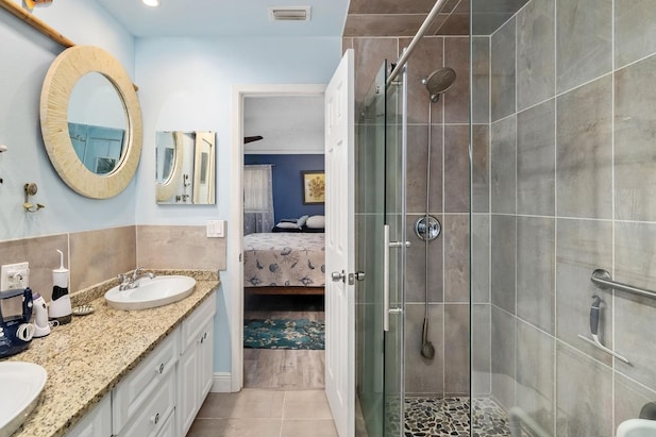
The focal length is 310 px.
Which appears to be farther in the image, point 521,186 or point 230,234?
point 230,234

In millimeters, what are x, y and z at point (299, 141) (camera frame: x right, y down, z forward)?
(-604, -1612, 6495)

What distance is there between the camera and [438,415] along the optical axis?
193cm

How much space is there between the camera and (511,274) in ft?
4.13

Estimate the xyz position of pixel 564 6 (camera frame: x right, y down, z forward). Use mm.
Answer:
(923, -827, 1196)

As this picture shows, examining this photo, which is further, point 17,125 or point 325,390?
point 325,390

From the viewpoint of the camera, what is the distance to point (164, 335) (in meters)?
1.37

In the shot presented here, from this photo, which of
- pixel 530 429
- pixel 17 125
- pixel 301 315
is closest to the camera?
pixel 530 429

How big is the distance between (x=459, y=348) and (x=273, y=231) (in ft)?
16.8

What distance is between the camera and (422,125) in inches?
79.2

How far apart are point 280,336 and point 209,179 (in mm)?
1742

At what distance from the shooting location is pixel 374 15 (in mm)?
1816

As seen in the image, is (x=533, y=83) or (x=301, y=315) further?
(x=301, y=315)

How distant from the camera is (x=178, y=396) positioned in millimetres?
1597

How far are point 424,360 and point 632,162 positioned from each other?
156 centimetres

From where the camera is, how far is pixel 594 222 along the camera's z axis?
1177 millimetres

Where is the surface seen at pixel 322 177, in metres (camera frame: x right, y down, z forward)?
(-0.12, -0.90, 6.73)

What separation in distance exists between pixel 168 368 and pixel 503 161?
5.82ft

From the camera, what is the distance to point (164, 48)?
225cm

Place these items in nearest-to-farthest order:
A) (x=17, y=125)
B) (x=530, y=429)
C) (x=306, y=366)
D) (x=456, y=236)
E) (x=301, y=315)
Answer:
(x=530, y=429) < (x=17, y=125) < (x=456, y=236) < (x=306, y=366) < (x=301, y=315)

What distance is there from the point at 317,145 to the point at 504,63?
5.56m

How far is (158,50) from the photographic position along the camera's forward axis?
7.39ft

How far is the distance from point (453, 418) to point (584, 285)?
1223 millimetres
